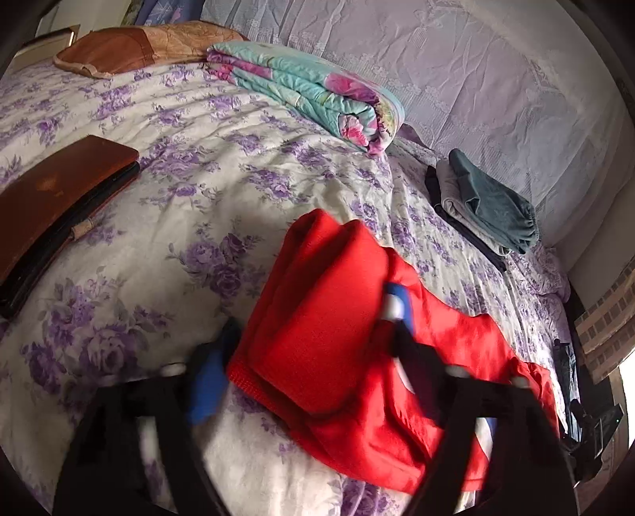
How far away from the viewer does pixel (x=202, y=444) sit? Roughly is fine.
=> 7 centimeters.
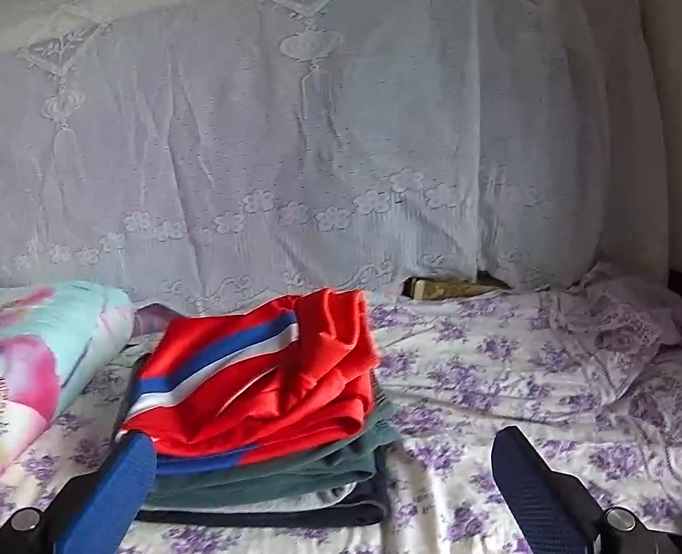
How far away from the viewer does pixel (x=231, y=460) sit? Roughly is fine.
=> 30 centimeters.
